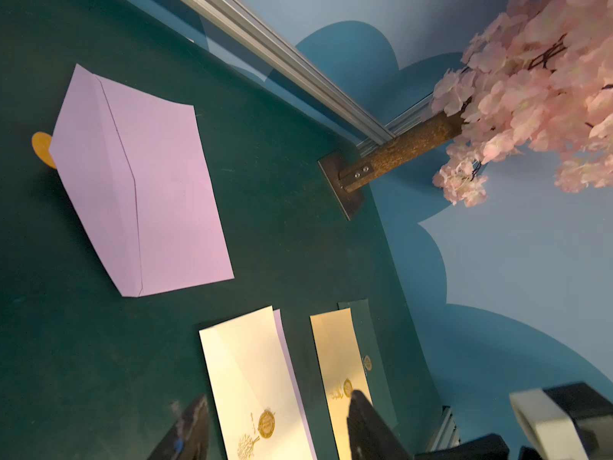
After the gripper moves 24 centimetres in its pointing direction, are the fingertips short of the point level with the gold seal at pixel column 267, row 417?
No.
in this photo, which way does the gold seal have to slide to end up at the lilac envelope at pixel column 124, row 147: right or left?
Left.
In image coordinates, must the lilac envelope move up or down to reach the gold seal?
Down.
